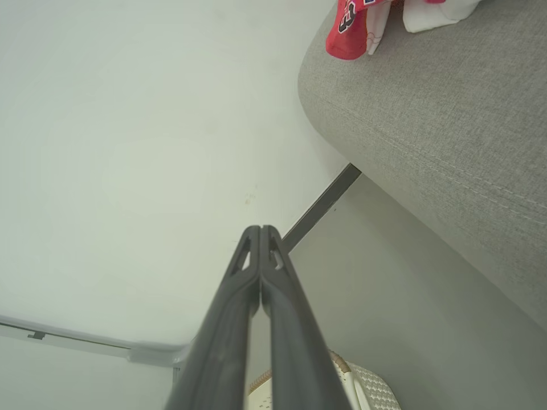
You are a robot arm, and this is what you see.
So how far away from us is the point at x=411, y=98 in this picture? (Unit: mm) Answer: I'd say 230 millimetres.
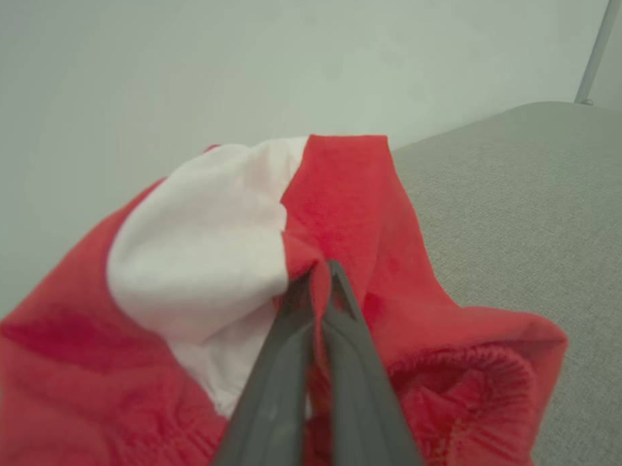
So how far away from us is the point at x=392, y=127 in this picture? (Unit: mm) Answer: I'd say 488 millimetres.
